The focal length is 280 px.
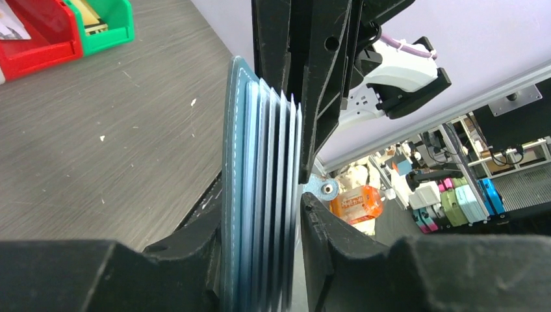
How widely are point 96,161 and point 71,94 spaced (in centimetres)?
11.7

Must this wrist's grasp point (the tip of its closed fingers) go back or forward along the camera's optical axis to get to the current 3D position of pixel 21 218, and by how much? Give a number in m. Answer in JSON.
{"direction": "forward", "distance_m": 0.188}

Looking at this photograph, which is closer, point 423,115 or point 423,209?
point 423,115

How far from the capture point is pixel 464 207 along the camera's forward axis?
4181mm

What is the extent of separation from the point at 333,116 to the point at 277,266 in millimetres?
134

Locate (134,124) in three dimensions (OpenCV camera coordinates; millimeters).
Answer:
(-255, -60, 505)

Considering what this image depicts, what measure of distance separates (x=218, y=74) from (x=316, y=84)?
65.8cm

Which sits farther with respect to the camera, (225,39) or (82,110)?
(225,39)

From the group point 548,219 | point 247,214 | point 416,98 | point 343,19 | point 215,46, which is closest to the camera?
point 247,214

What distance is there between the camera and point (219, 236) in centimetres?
8.8

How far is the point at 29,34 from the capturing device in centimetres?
42.5

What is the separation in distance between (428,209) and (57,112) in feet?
16.102

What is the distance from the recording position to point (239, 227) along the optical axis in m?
0.087

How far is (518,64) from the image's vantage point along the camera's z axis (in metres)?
0.671

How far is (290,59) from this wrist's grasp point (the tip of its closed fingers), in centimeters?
7.9

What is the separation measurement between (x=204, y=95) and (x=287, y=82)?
555 mm

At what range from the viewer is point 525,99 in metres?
0.793

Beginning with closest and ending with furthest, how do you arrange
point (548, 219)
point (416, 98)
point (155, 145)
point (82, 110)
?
1. point (82, 110)
2. point (416, 98)
3. point (155, 145)
4. point (548, 219)

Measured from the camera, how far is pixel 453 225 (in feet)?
14.475

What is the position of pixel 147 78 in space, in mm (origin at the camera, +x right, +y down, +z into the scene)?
(-260, -160, 568)

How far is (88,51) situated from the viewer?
45.9cm

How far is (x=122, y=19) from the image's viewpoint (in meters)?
0.519

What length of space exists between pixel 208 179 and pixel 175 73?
0.850 feet

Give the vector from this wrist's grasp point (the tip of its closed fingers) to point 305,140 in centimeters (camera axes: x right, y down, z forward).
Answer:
(1.9, -2.7, 0.5)

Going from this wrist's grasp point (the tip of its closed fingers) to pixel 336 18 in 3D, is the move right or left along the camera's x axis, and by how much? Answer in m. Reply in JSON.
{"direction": "right", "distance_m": 0.037}

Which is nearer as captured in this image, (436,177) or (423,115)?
(423,115)

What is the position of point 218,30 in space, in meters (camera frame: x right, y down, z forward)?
(-0.170, -0.384, 0.841)
